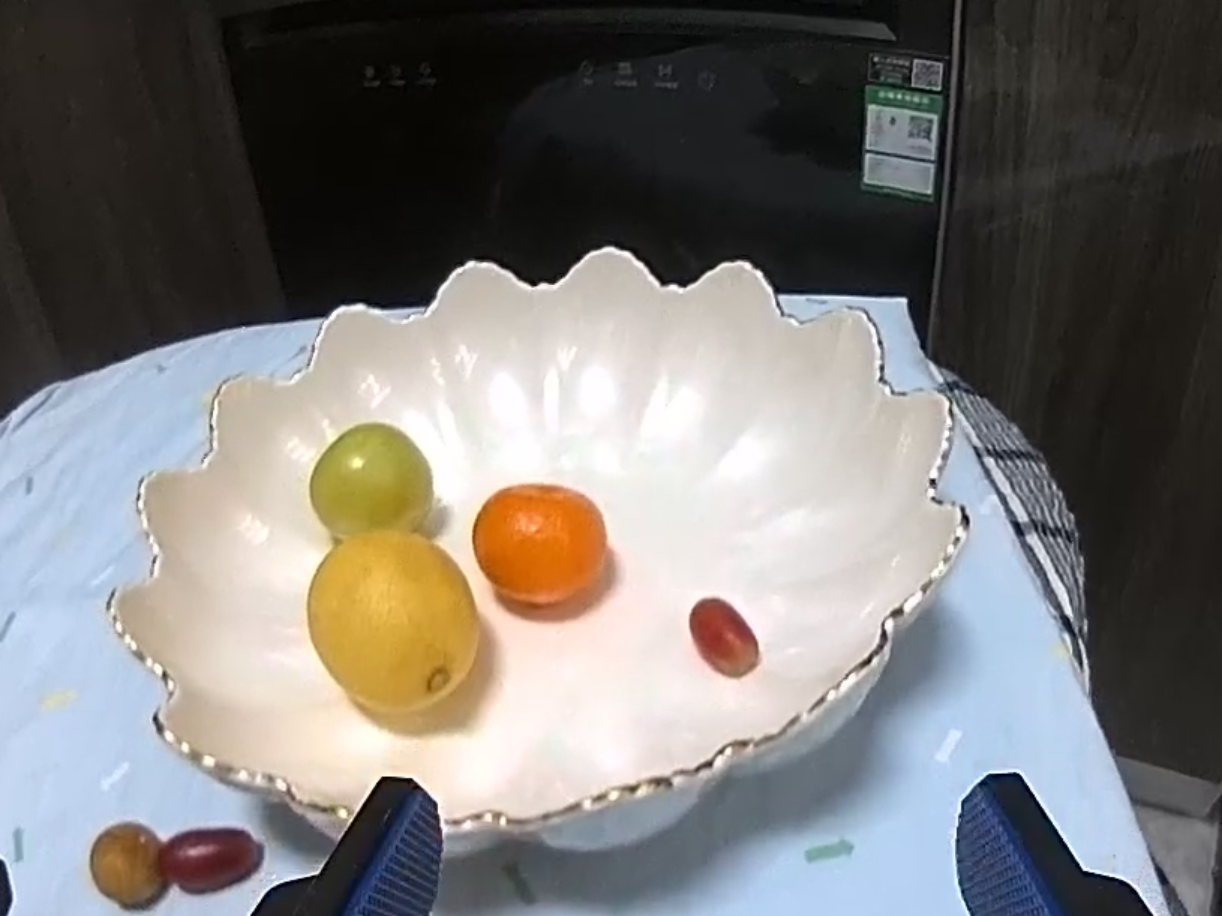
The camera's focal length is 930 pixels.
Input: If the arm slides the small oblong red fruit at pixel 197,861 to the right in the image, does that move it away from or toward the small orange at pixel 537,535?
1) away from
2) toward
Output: 2
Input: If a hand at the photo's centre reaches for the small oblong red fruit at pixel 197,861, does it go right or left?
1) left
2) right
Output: 1
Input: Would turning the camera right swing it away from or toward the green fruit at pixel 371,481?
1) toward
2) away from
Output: 2
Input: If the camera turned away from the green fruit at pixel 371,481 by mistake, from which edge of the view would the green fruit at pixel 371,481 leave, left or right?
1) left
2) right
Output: 1
